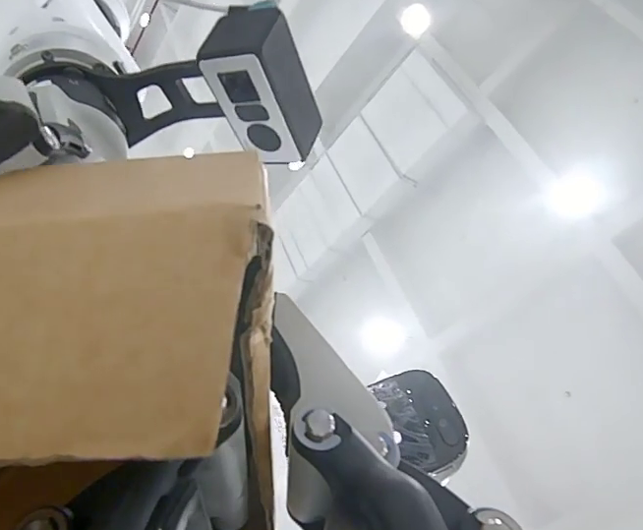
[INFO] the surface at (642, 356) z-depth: 14.3 feet
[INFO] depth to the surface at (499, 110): 17.5 feet
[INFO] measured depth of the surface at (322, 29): 21.1 feet
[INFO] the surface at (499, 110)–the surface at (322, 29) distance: 8.6 feet
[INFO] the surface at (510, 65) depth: 17.3 feet
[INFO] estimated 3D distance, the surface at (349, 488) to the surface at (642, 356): 17.0 feet
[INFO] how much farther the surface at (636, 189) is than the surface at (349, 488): 14.8 feet
